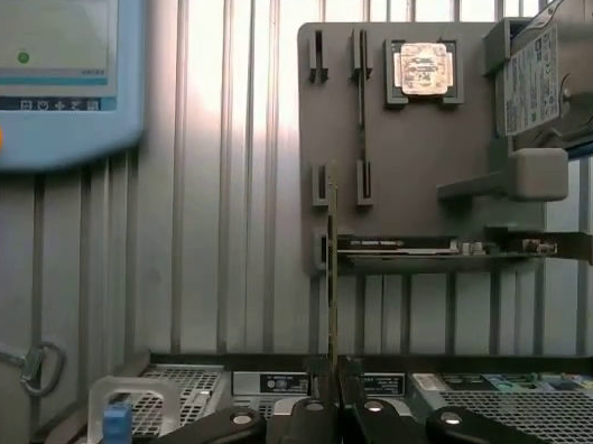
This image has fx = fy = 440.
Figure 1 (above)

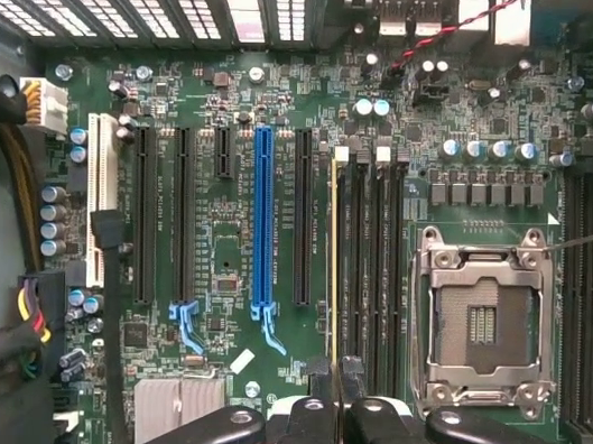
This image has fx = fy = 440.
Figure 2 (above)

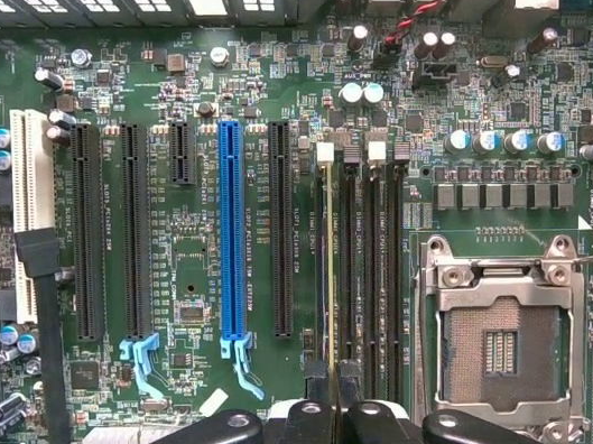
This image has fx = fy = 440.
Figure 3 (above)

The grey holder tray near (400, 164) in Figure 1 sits 14.7 in from the camera.
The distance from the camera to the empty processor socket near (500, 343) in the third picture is 7.4 in.
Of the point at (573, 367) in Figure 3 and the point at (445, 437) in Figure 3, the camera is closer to the point at (445, 437) in Figure 3.
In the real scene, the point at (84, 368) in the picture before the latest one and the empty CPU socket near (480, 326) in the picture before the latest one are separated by 8.2 in, point to point.
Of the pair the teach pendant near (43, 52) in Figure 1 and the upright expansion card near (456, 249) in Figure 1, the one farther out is the teach pendant.
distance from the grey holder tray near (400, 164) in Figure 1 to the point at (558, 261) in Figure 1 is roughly 6.6 in
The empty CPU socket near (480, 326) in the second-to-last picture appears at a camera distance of 9.0 in.
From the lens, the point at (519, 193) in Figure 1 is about 9.5 in away.
